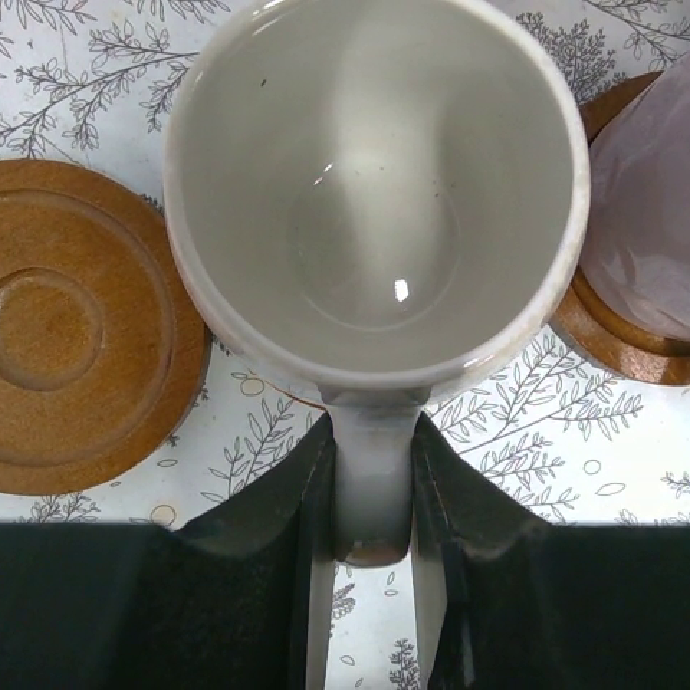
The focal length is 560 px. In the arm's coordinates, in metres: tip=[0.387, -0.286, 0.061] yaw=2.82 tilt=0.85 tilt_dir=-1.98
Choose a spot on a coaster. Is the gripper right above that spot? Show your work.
Coaster: pixel (65, 341)
Spot straight below the gripper: (373, 422)
Gap right in the image ≈ -0.100 m
Gap up in the image ≈ 0.021 m
Image right, in the arm's axes = (cos(yaw), sin(yaw)) = (cos(2.82), sin(2.82)) = (-0.949, 0.316)
Image up, in the arm's axes = (-sin(yaw), cos(yaw)) = (-0.316, -0.949)
Move = gap right · image right + gap up · image up = -0.100 · (-0.949, 0.316) + 0.021 · (-0.316, -0.949) = (0.088, -0.052) m
Goal = tip + move = (0.387, -0.286) + (0.088, -0.052) = (0.475, -0.338) m
Length of the move = √(0.088² + (-0.052)²) = 0.102 m
Lined up (within 0.02 m)? 0.102 ≥ 0.02, so no
